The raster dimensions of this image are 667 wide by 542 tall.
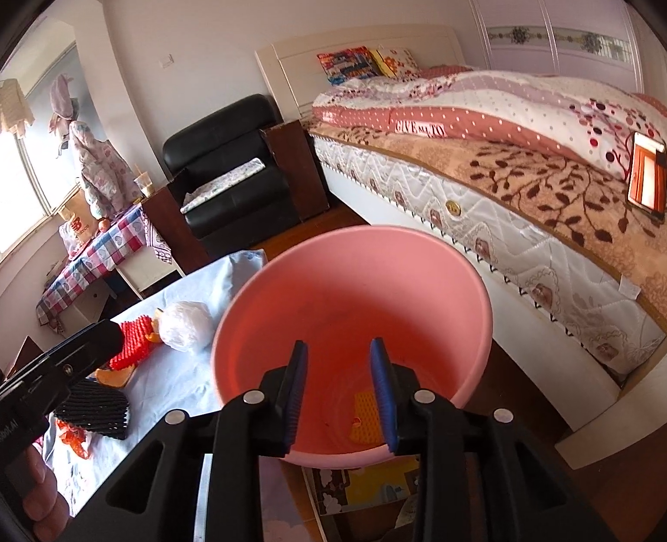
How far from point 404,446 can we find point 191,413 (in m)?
0.221

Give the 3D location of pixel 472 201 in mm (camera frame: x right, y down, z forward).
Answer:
(257, -131, 436)

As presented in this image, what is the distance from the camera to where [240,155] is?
1.512m

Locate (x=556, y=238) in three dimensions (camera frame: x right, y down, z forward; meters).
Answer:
(0.314, -0.048, 0.278)

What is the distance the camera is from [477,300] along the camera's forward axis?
16.7 cm

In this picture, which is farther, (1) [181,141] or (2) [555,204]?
(1) [181,141]

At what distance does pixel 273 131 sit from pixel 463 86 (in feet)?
3.004

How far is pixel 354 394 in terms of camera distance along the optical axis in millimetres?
317

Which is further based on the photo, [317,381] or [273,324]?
[317,381]

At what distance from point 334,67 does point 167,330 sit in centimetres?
187.9

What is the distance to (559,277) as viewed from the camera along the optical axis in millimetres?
293

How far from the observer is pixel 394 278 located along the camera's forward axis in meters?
0.284

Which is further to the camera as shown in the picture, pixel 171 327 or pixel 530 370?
pixel 530 370

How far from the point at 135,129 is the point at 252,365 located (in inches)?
78.28

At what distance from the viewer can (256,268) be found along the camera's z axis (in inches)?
13.82

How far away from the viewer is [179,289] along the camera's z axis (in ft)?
1.173

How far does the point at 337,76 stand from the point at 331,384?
1.850m

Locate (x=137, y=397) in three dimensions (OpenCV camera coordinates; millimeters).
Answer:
(-238, 150, 231)

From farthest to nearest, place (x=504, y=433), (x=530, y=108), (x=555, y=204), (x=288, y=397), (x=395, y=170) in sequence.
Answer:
(x=395, y=170), (x=530, y=108), (x=555, y=204), (x=288, y=397), (x=504, y=433)

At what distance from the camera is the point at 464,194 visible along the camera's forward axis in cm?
45.1

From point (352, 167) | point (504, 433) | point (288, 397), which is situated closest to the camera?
point (504, 433)

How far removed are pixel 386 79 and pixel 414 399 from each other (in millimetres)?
1735

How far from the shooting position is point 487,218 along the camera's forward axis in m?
0.414
